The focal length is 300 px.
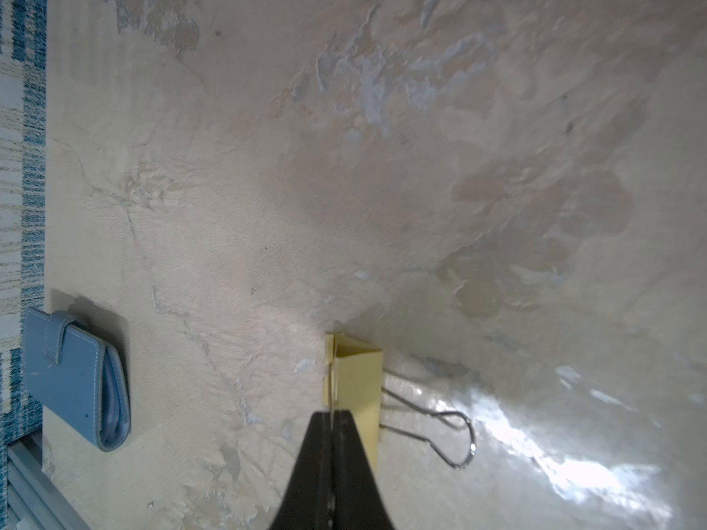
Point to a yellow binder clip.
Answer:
(357, 380)

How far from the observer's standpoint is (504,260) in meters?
0.103

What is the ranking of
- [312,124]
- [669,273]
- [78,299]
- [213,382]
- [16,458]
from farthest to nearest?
1. [16,458]
2. [78,299]
3. [213,382]
4. [312,124]
5. [669,273]

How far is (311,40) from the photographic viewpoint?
0.117m

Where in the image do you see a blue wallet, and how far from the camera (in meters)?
(77, 380), 0.186 meters

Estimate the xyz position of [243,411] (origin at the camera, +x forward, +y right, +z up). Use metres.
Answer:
(0.158, -0.060, -0.074)

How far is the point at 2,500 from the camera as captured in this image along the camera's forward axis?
0.311 meters

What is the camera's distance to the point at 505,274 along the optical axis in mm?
104

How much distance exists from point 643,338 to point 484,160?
6.7cm

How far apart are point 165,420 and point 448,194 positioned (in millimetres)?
210

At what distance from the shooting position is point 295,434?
14.6cm

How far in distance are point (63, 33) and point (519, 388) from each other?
31.6cm

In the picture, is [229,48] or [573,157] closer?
[573,157]

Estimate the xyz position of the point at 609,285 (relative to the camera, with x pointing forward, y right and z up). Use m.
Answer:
(0.094, 0.076, -0.006)

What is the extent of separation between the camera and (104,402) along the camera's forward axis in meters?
0.191

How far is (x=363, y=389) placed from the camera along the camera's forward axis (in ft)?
0.386

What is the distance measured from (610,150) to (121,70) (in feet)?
0.769

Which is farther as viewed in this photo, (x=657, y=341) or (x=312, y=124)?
(x=312, y=124)

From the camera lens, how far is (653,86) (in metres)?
0.085
